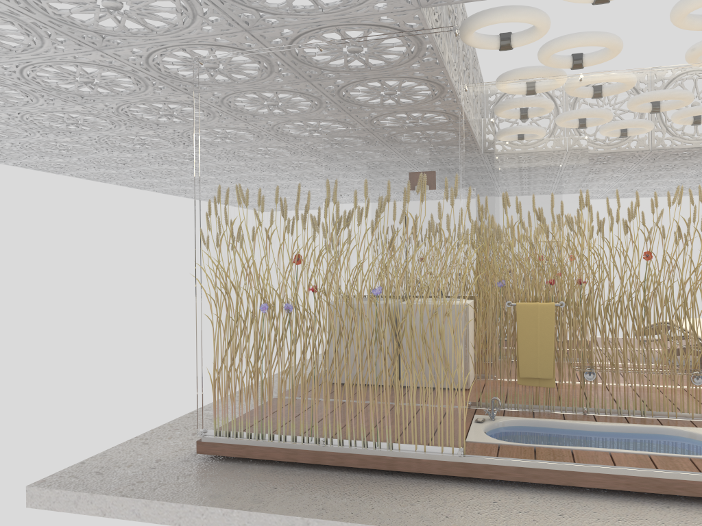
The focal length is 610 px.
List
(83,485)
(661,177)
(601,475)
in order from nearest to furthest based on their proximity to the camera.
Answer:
(601,475) → (83,485) → (661,177)

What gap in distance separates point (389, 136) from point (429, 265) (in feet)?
2.75

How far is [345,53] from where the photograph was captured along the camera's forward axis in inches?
152

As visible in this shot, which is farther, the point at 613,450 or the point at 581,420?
the point at 581,420

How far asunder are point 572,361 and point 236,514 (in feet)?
9.02

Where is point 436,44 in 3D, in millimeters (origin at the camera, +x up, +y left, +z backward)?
(1327, -519, -3694)

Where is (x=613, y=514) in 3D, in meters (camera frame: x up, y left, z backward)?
(-1.33, -1.40, -3.23)

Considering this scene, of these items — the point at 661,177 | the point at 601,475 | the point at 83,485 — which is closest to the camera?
the point at 601,475

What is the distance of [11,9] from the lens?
3793mm

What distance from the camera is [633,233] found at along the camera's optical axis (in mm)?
4540

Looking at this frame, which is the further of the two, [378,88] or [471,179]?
[471,179]

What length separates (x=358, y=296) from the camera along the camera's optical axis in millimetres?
3838

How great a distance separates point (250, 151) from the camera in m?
4.04

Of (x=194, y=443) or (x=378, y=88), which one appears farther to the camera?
(x=194, y=443)

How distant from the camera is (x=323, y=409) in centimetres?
390

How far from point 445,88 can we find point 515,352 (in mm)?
2196

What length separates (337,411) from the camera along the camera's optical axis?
388 cm

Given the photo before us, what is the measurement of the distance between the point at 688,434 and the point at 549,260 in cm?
153

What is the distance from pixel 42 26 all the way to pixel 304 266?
7.85ft

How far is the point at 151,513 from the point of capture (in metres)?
3.49

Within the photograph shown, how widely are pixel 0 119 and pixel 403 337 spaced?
5.44 m

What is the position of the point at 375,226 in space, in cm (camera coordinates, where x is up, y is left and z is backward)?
(23, -15, -381)

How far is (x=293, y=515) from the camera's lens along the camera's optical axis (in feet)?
10.7
